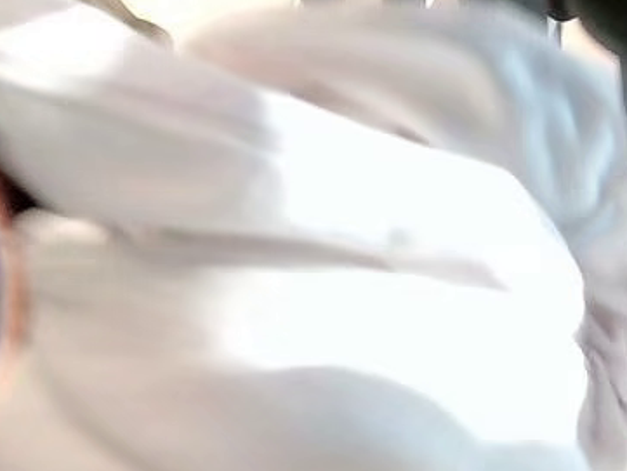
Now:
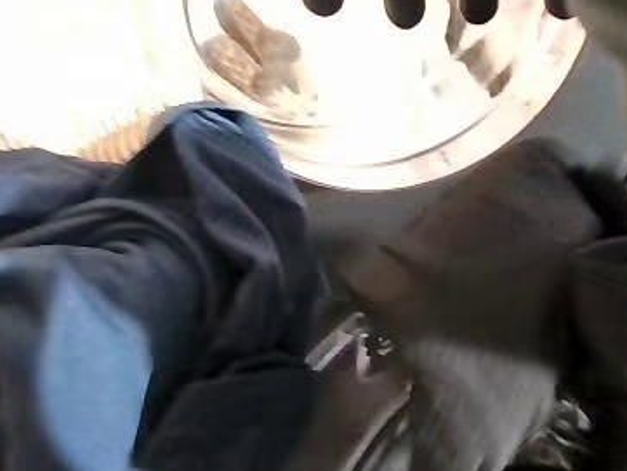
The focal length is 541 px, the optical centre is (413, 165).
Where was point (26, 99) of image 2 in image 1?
out of view
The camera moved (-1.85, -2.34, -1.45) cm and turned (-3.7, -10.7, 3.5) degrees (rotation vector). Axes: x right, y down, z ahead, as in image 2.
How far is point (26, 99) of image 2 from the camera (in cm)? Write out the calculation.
Same point in image 1: out of view, so can't triangulate
Estimated depth ≈ 22.8 cm
